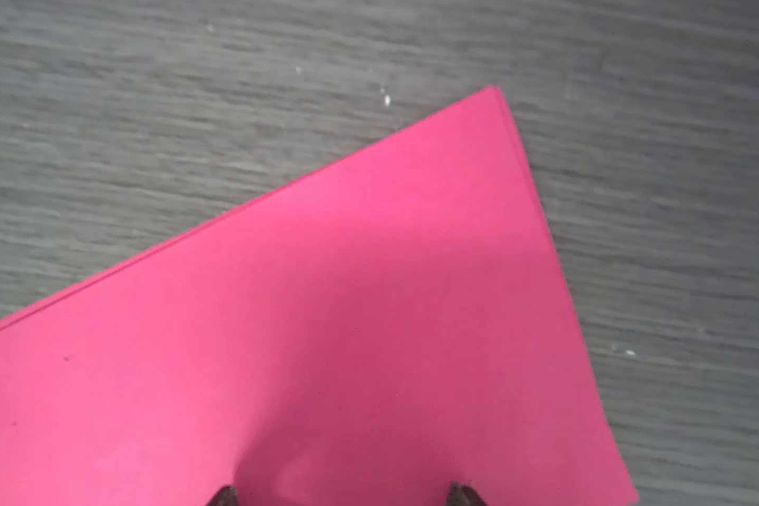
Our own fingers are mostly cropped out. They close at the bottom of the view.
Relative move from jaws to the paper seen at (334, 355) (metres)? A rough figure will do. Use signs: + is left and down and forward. (0.01, -0.04, 0.01)
